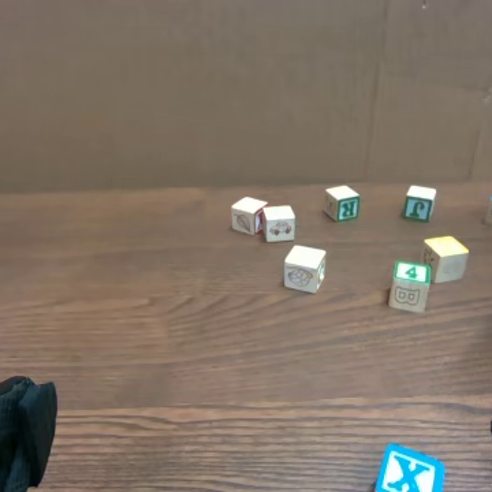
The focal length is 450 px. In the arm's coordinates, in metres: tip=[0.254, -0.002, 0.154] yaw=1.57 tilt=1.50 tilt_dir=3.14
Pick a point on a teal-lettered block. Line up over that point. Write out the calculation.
Teal-lettered block: pixel (412, 470)
Spot straight below the gripper: below the picture
Error right in the picture ≈ 0.079 m
Error up in the picture ≈ 0.071 m
Picture right, in the arm's axes = (cos(yaw), sin(yaw)) = (cos(1.57), sin(1.57)) = (0.001, 1.000)
Picture up, in the arm's axes = (-sin(yaw), cos(yaw)) = (-1.000, 0.001)
Move = error right * picture right + error up * picture up = 0.079 * (0.001, 1.000) + 0.071 * (-1.000, 0.001) = (-0.071, 0.079) m
New position = tip + move = (0.254, -0.002) + (-0.071, 0.079) = (0.183, 0.077) m
Length of the move = sqrt((-0.071)^2 + 0.079^2) = 0.106 m
Already lined up (within 0.02 m)? 0.106 >= 0.02, so no
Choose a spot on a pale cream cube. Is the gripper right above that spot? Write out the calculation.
Pale cream cube: pixel (305, 258)
Spot straight below the gripper: below the picture
Error right in the picture ≈ 0.043 m
Error up in the picture ≈ 0.272 m
Picture right, in the arm's axes = (cos(yaw), sin(yaw)) = (cos(1.57), sin(1.57)) = (0.001, 1.000)
Picture up, in the arm's axes = (-sin(yaw), cos(yaw)) = (-1.000, 0.001)
Move = error right * picture right + error up * picture up = 0.043 * (0.001, 1.000) + 0.272 * (-1.000, 0.001) = (-0.272, 0.043) m
New position = tip + move = (0.254, -0.002) + (-0.272, 0.043) = (-0.018, 0.041) m
Length of the move = sqrt((-0.272)^2 + 0.043^2) = 0.275 m
Lined up (within 0.02 m)? 0.275 >= 0.02, so no
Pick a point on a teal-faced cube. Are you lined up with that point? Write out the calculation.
Teal-faced cube: pixel (342, 198)
Spot straight below the gripper: below the picture
Error right in the picture ≈ 0.096 m
Error up in the picture ≈ 0.399 m
Picture right, in the arm's axes = (cos(yaw), sin(yaw)) = (cos(1.57), sin(1.57)) = (0.001, 1.000)
Picture up, in the arm's axes = (-sin(yaw), cos(yaw)) = (-1.000, 0.001)
Move = error right * picture right + error up * picture up = 0.096 * (0.001, 1.000) + 0.399 * (-1.000, 0.001) = (-0.399, 0.096) m
New position = tip + move = (0.254, -0.002) + (-0.399, 0.096) = (-0.145, 0.094) m
Length of the move = sqrt((-0.399)^2 + 0.096^2) = 0.410 m
Lined up (within 0.02 m)? 0.410 >= 0.02, so no
